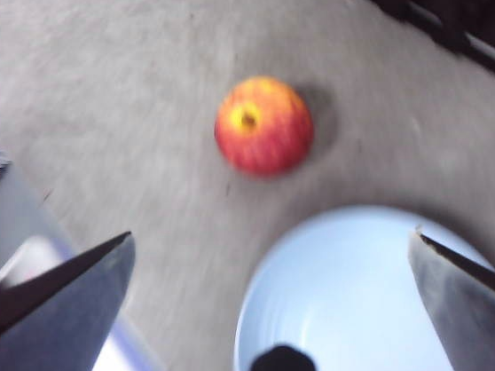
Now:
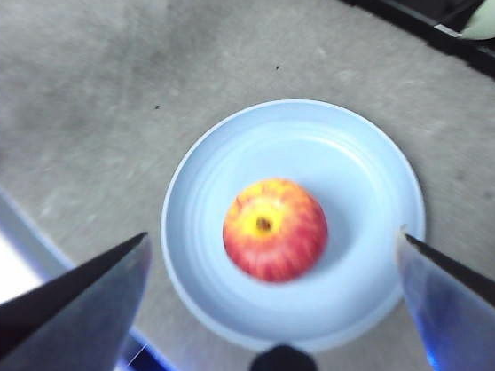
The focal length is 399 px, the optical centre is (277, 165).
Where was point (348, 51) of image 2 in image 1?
[456, 124]
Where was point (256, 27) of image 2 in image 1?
[338, 85]
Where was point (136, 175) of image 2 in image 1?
[214, 266]
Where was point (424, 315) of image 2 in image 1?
on the gripper
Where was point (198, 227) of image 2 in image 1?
[277, 335]
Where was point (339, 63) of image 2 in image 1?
[443, 142]
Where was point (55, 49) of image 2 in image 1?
[128, 109]
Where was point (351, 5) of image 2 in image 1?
[464, 56]
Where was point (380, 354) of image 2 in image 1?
out of view
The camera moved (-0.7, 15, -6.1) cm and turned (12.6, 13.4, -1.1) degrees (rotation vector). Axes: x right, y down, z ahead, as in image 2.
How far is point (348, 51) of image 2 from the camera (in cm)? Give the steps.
Match in image 1: (456, 124)
Lens distortion: small
With the camera's turn undone = (456, 124) rotated by (-12.6, -13.4, 1.1) degrees = (353, 215)
Shift in y = 215 - 51 = 164 px
Pixels from centre = 215 - 165 = 50 px
Depth = (focal length * move down - pixels from centre * move ahead) / shift = (399 * 15 - 50 * (-6.1)) / 164 = (5985 - (-305)) / 164 = 6290 / 164 = 38.4 cm
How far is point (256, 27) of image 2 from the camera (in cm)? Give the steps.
Match in image 1: (338, 85)
Lens distortion: small
With the camera's turn undone = (338, 85) rotated by (-12.6, -13.4, 1.1) degrees = (244, 175)
Shift in y = 175 - 27 = 148 px
Pixels from centre = 175 - 165 = 10 px
Depth = (focal length * move down - pixels from centre * move ahead) / shift = (399 * 15 - 10 * (-6.1)) / 148 = (5985 - (-61)) / 148 = 6046 / 148 = 40.9 cm
